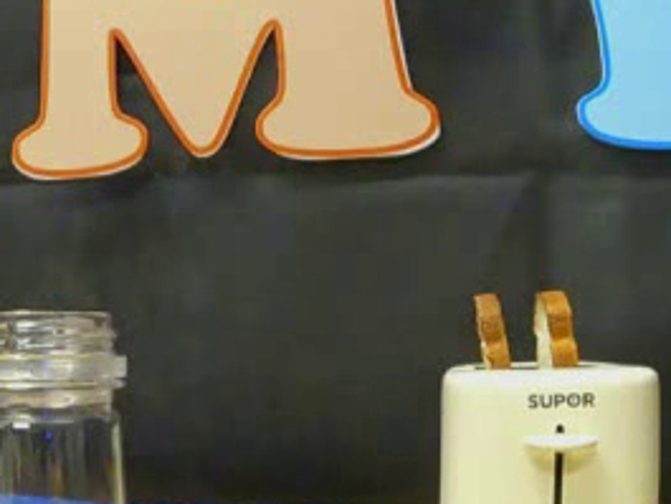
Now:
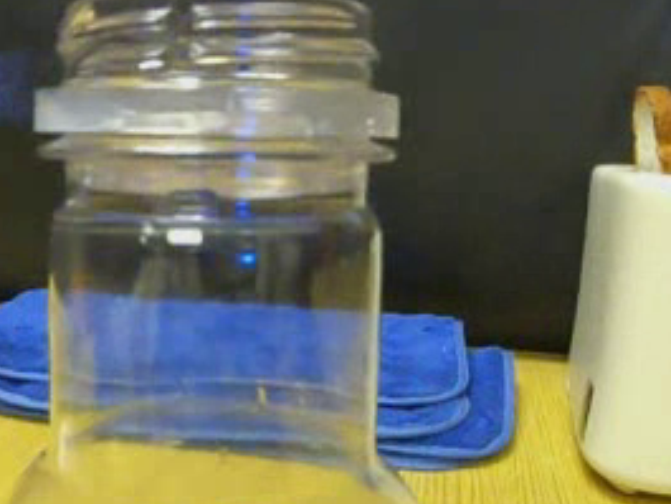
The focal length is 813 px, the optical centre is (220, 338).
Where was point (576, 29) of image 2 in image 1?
[432, 245]
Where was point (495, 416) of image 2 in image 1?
out of view
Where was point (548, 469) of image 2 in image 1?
out of view
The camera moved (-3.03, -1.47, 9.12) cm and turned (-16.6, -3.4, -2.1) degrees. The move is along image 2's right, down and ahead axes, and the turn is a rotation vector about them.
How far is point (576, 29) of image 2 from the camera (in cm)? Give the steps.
In image 1: (432, 245)
Lens distortion: too large to triangulate
Depth ≈ 47.1 cm
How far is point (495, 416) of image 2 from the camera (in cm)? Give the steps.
In image 1: out of view, so can't triangulate
Depth ≈ 41.7 cm
